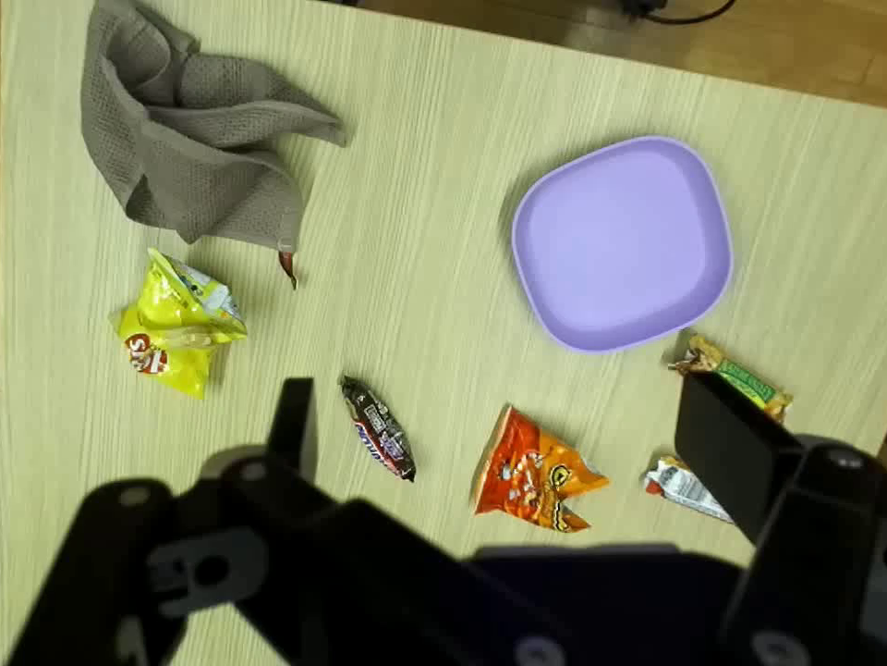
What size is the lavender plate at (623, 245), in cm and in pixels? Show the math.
Actual size ≈ 18.4 cm
Opposite edges: (586, 155), (660, 338)
Apparent size = √((660 − 586)² + (338 − 155)²) = 197 px
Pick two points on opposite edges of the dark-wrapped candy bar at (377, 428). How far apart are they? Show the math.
Actual size ≈ 13.0 cm
Opposite edges: (342, 376), (413, 480)
Apparent size = √((413 − 342)² + (480 − 376)²) = 126 px
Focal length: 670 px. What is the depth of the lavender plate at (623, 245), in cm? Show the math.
Distance = focal length × actual size / apparent size = 670 × 18.4 / 197 = 62.6 cm
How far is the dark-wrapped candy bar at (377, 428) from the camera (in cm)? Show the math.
Distance = focal length × actual size / apparent size = 670 × 13.0 / 126 = 69.1 cm
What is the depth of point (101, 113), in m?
0.602
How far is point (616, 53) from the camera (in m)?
1.249
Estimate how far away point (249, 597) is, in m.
0.110
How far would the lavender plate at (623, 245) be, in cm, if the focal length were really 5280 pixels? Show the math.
Distance = focal length × actual size / apparent size = 5280 × 18.4 / 197 = 493.2 cm
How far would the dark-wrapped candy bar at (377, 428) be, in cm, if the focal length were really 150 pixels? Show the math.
Distance = focal length × actual size / apparent size = 150 × 13.0 / 126 = 15.5 cm
